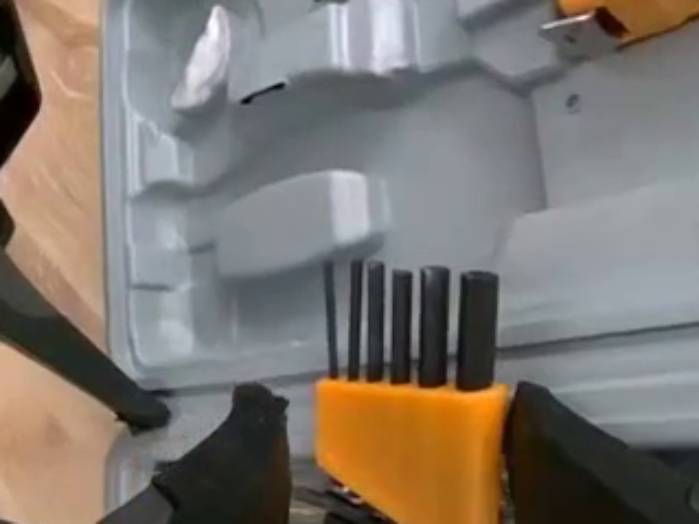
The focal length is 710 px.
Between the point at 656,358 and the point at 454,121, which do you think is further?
the point at 454,121

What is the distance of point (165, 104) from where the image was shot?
219 millimetres

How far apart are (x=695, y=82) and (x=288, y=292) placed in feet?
0.332

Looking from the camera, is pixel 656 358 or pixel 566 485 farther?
pixel 656 358

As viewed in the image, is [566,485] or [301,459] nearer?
[566,485]

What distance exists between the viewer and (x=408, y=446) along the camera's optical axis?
116 mm

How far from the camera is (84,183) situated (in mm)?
261

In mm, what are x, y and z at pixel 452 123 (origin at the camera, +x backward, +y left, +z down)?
(-156, -22, -30)

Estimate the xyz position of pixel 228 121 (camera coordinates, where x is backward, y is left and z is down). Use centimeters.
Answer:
(-20.5, 3.4, -4.0)

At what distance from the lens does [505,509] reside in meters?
0.114

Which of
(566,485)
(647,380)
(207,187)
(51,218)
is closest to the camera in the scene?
(566,485)

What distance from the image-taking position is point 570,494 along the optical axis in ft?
0.264

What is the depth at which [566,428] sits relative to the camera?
0.289 ft

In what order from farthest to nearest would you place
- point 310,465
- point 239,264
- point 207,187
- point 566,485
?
point 207,187
point 239,264
point 310,465
point 566,485

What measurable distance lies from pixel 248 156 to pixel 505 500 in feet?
0.401

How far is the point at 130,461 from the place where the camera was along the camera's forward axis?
0.183 m

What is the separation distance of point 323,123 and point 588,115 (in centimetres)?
6.9

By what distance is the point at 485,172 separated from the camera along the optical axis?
149 millimetres

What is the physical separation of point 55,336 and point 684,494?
14.1cm

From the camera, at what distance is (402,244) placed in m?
0.159

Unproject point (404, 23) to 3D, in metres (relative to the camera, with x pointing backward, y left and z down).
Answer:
(-0.165, -0.012, -0.054)

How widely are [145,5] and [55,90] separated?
0.082m

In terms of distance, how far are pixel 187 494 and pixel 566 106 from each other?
0.105m
